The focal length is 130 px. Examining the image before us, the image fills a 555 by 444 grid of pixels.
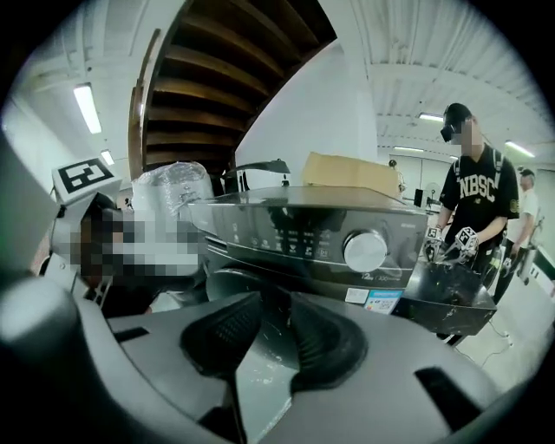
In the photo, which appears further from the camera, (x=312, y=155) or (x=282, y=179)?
(x=282, y=179)

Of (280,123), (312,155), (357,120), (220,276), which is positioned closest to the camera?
(220,276)

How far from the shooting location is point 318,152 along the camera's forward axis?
1.185 meters

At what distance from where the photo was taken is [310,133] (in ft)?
3.772

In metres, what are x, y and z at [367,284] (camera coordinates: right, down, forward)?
(0.153, 0.100, 0.189)

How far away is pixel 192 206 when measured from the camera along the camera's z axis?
1.153ft

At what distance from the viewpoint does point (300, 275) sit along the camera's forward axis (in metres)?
0.236

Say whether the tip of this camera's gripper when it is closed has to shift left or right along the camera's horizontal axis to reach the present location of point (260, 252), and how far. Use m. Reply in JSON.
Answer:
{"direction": "left", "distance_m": 0.028}

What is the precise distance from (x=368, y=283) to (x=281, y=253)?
0.162 meters

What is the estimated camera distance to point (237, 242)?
28.3 centimetres

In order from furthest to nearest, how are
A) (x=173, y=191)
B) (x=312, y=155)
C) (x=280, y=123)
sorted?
(x=280, y=123) > (x=312, y=155) > (x=173, y=191)

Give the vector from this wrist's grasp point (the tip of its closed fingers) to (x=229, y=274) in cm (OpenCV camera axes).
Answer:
(-10.7, 6.0, 18.1)

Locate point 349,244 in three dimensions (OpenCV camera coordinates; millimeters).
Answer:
(102, 25, 172)

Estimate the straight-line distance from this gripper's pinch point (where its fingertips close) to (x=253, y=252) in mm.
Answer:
169

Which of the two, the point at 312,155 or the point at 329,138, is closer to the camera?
the point at 312,155

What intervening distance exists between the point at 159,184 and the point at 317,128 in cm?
140.6

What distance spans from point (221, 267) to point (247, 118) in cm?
181.8

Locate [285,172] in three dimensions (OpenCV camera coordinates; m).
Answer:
(0.078, -0.542, 1.248)

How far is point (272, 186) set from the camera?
1147 mm

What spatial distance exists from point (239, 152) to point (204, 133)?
1.815 feet

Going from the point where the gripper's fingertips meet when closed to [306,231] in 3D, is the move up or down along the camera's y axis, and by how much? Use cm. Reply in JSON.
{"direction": "up", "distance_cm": 4.6}

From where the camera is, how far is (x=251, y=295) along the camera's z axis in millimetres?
95

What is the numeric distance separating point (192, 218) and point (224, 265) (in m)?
0.181

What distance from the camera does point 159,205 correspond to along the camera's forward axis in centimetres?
62.3

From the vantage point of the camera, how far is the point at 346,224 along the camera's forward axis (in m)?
0.179

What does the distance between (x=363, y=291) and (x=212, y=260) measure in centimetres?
39.1
